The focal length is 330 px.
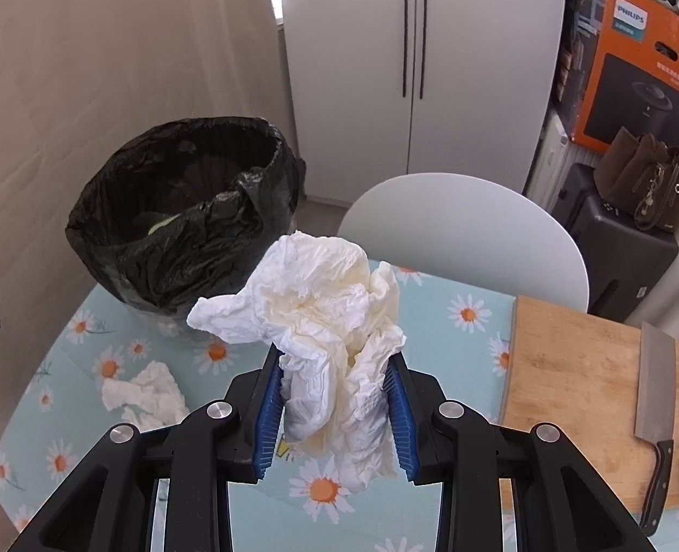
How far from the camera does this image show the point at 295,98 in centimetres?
123.3

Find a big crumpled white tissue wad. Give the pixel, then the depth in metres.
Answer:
[325,317], 0.110 metres

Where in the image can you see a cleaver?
(655,414)

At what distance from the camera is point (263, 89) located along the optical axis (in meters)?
1.043

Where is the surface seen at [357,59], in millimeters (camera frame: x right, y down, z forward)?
(72, -782, 1021)

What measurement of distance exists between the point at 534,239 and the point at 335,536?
42.7 cm

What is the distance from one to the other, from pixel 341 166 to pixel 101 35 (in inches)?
44.75

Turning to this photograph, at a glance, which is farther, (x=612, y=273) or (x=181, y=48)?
(x=612, y=273)

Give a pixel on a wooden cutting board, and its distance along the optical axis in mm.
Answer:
(596, 387), 282 mm

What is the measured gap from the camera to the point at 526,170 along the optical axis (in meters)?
1.099

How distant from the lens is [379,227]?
0.481 metres

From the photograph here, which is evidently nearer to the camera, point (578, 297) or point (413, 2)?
point (578, 297)

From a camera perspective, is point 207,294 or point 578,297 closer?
point 207,294

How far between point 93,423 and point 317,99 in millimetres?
1298

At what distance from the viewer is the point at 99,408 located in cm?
30.8

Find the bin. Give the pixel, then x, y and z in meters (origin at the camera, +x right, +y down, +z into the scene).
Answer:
(185, 225), at (-0.107, -0.034, 0.211)

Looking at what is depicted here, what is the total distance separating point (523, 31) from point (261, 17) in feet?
2.871

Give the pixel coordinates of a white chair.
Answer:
(466, 236)

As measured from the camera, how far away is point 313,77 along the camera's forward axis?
3.722ft

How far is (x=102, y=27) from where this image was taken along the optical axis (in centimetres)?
39.9

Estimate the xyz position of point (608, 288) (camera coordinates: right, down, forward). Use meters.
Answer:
(0.792, 0.046, 0.742)

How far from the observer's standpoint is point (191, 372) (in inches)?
13.61
